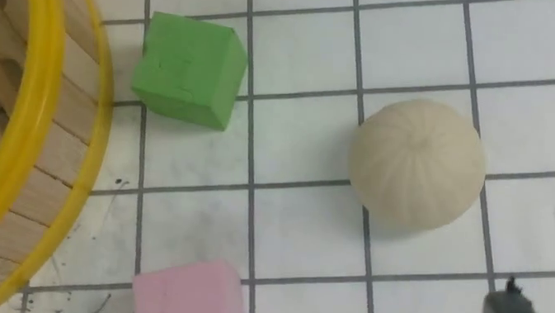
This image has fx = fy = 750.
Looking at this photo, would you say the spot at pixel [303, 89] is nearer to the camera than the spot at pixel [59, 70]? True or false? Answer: false
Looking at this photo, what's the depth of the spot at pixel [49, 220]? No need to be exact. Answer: 299mm
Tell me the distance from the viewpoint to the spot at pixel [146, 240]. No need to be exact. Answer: 318mm
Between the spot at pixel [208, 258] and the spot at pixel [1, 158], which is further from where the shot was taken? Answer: the spot at pixel [208, 258]
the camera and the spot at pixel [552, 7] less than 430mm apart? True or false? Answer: true
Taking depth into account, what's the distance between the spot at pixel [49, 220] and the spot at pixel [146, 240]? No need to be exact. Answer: 41mm
